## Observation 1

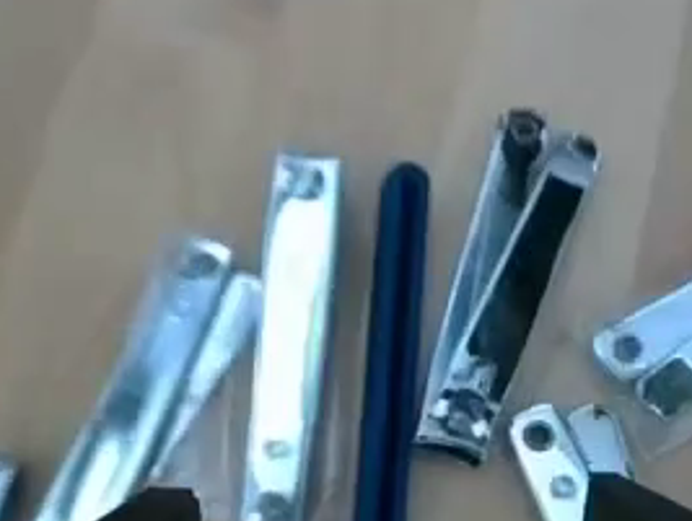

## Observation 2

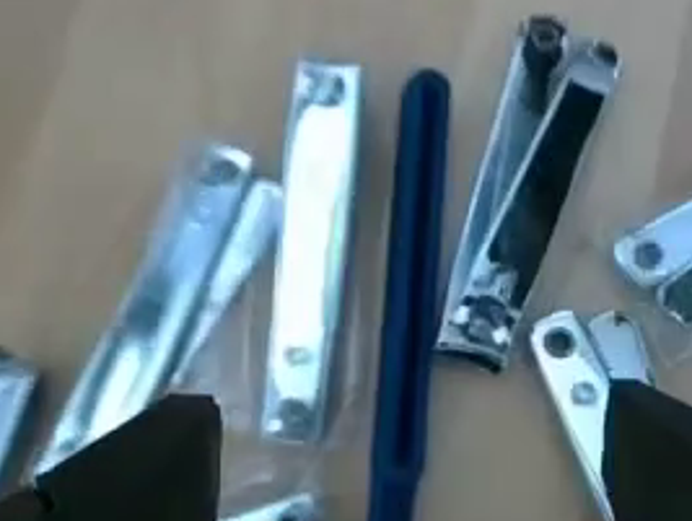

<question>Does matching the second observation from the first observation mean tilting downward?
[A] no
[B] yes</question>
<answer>[B]</answer>
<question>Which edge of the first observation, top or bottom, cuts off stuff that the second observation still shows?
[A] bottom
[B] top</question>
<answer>[A]</answer>
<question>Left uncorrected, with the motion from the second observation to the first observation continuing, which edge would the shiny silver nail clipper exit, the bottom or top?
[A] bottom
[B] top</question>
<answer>[A]</answer>
